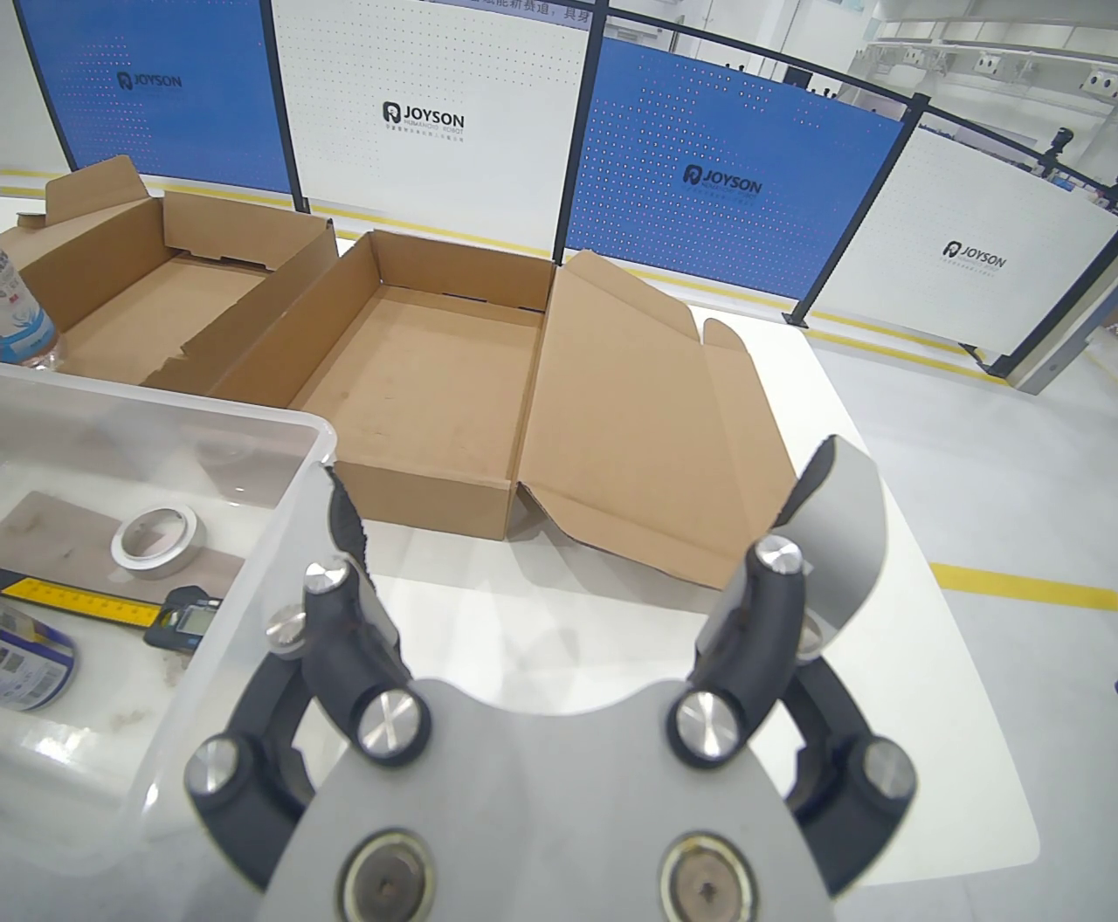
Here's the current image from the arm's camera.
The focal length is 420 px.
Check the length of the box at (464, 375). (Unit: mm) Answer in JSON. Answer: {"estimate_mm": 485}
